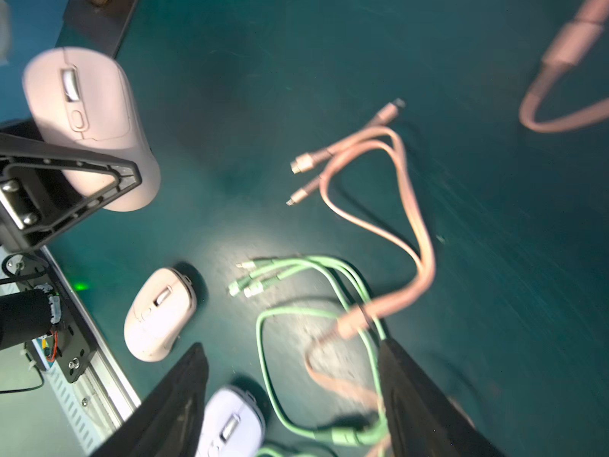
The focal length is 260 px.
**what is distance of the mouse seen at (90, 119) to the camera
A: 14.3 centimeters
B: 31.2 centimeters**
A

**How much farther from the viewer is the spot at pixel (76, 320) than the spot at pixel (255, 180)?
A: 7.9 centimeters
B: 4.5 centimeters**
A

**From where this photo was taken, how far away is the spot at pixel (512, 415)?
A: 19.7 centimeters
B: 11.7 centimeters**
A

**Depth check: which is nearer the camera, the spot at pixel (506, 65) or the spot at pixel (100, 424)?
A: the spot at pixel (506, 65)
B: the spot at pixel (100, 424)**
A

